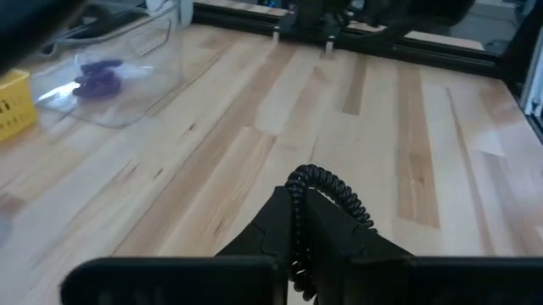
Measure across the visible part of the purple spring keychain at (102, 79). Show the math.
Actual size ~ 6.6 cm
Edges: (75, 79), (120, 79)
Size in the image = 120 - 75 = 45 px
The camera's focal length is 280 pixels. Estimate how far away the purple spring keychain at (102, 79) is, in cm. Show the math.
Distance = focal length * actual size / size in the image = 280 * 6.6 / 45 = 41.1 cm
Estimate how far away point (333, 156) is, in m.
0.320
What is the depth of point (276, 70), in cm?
46.7
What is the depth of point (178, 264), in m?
0.035
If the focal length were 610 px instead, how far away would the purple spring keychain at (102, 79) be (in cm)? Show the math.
Distance = focal length * actual size / size in the image = 610 * 6.6 / 45 = 89.5 cm
